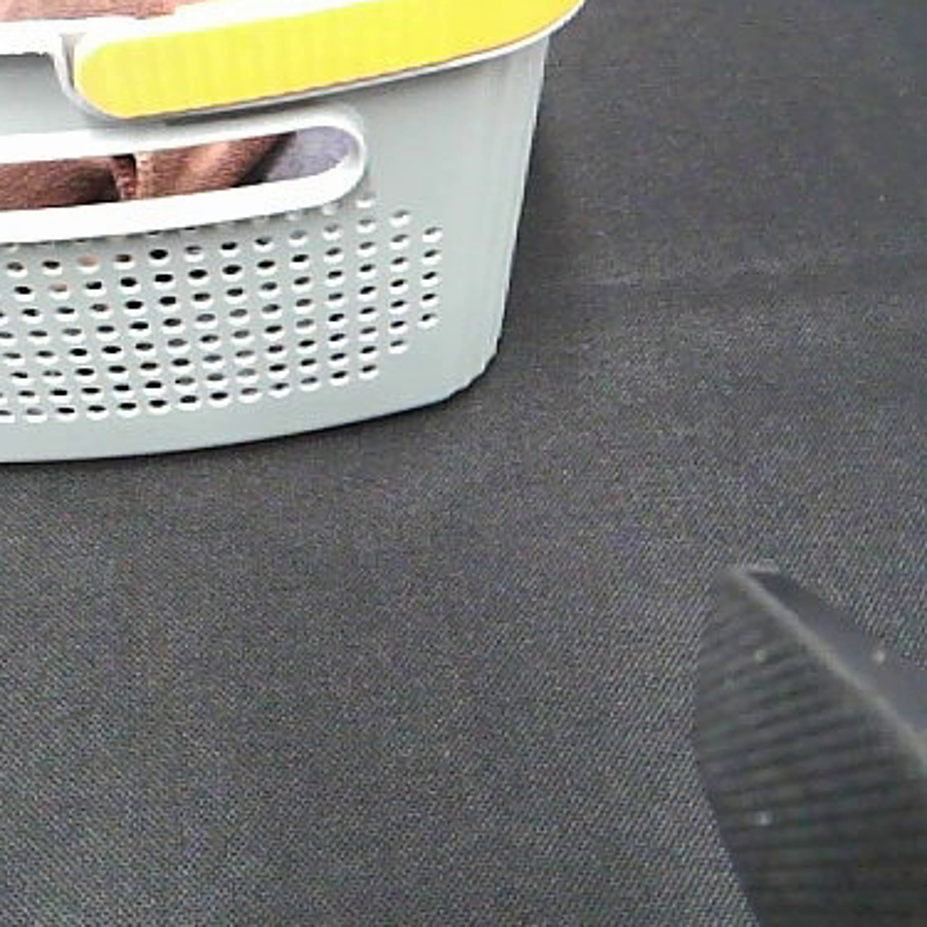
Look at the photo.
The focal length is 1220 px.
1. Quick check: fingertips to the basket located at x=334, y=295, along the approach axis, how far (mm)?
~263 mm
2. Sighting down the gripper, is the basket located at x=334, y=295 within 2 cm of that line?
no
